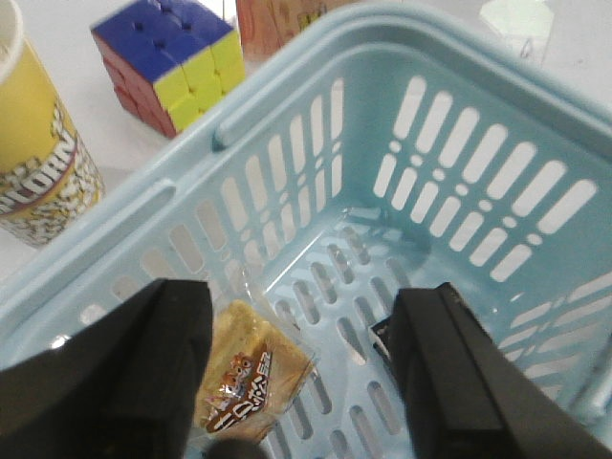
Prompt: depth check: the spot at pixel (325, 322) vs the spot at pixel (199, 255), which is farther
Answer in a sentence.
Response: The farther one is the spot at pixel (325, 322).

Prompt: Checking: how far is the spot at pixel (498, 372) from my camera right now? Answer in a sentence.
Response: That's 8.1cm.

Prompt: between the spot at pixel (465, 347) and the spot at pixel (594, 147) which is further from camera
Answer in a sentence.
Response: That's the spot at pixel (594, 147).

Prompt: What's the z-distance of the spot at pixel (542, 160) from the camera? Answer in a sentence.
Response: I'd estimate 26.4cm.

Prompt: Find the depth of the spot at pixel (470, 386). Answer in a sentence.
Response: It's 7.8cm away.

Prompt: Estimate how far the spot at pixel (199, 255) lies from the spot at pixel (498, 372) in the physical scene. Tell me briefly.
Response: Roughly 22.3cm in a straight line.

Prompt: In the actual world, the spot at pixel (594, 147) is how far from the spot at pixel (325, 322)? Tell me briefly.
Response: About 22.1cm, straight-line.

